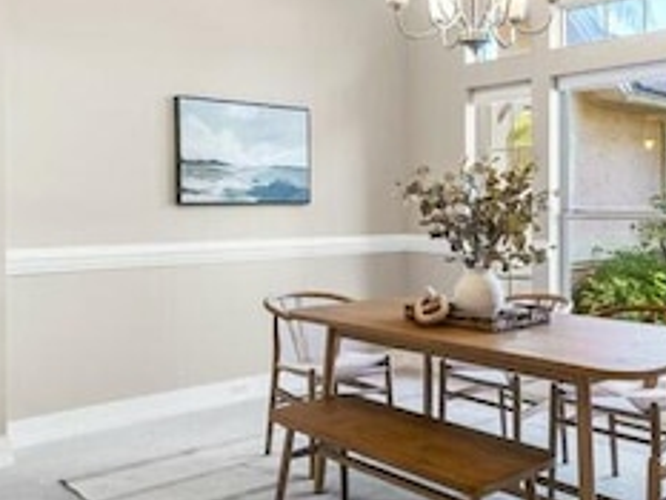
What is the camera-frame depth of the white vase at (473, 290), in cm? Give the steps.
Opposite edges: (449, 295), (505, 295)
True span across the line of sight ~ 22.1 cm
Span in pixels = 505 - 449 = 56 px
Focal length ~ 770 px
Depth = focal length * true span / span in pixels = 770 * 22.1 / 56 = 303.9 cm
